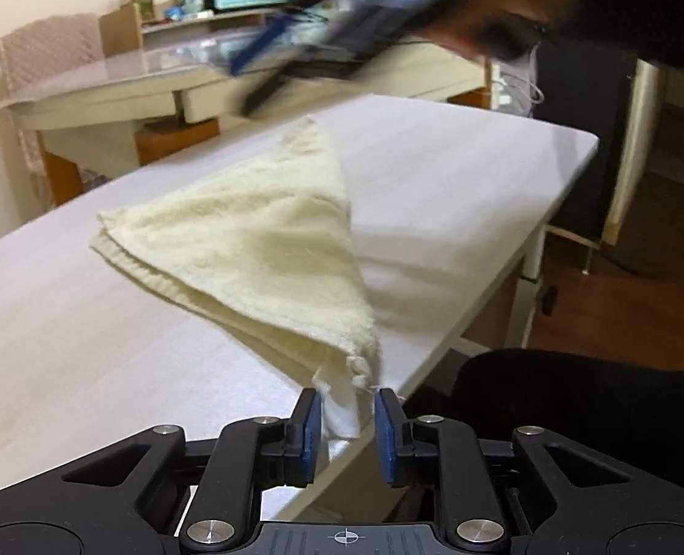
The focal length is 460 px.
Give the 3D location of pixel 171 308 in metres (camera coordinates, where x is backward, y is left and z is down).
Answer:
(-0.239, 0.094, 0.017)

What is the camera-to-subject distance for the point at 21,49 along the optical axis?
119.9 cm

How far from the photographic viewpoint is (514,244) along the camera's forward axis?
271mm

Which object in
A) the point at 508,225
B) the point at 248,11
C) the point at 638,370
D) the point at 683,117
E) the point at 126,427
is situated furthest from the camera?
the point at 683,117

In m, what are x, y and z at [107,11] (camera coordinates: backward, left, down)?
(-1.466, 0.956, -1.093)

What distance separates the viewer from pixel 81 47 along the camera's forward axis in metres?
1.39

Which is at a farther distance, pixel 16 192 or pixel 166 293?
pixel 16 192

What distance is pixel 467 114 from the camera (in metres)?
0.53

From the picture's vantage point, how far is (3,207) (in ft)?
4.87

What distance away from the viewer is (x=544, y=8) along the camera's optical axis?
23.0cm

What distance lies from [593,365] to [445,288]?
232mm

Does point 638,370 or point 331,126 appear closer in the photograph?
point 638,370

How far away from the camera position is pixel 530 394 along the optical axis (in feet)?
1.21

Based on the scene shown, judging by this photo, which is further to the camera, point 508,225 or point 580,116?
point 580,116

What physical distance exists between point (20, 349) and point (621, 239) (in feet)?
5.97

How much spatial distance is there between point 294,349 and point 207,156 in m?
0.33

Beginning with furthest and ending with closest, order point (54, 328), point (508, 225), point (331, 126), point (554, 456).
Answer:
point (331, 126) → point (508, 225) → point (54, 328) → point (554, 456)

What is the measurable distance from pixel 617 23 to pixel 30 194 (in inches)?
77.33

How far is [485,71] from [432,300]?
1.04 meters

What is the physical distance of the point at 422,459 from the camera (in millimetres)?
95

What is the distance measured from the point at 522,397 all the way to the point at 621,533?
348mm

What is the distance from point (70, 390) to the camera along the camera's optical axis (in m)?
0.19

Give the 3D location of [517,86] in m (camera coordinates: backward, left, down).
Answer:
(-1.177, -0.505, -0.555)
